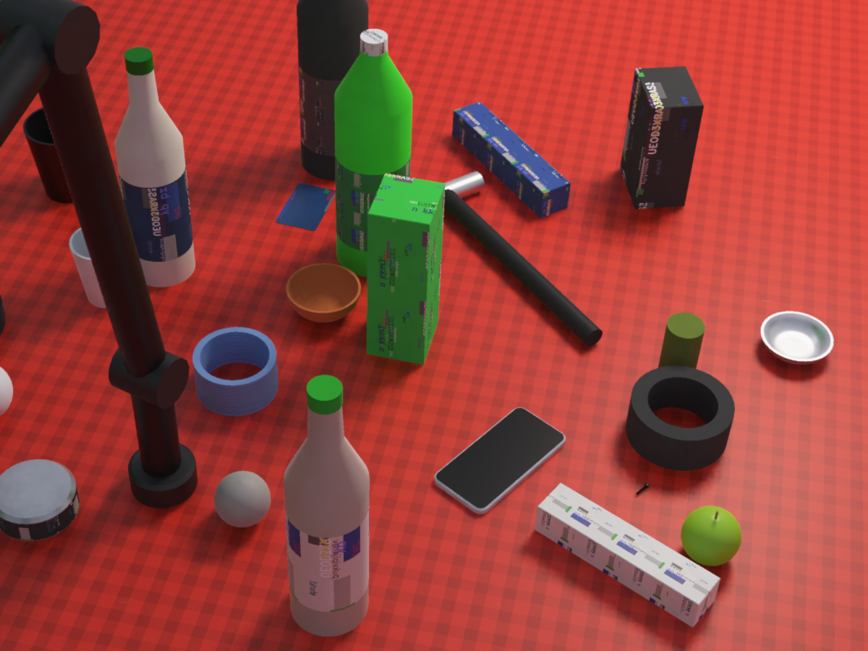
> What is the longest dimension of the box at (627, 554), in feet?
0.6 feet
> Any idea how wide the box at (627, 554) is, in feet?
0.2 feet
